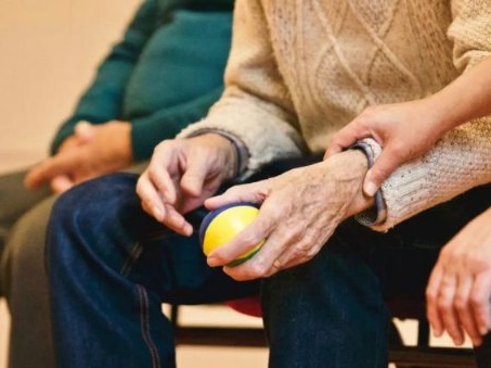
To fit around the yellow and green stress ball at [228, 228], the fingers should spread 0.06 metres.
